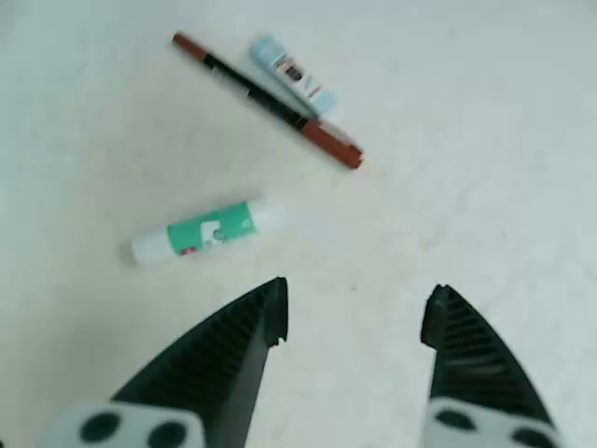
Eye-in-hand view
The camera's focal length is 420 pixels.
length of the glue stick at (206, 231)	8.7 centimeters.
d(the glue stick at (206, 231), the marker at (330, 139))	9.4 centimeters.
the glue stick at (206, 231) width across	2.0 centimeters.
the marker at (330, 139) depth (from camera)	26.1 centimeters.
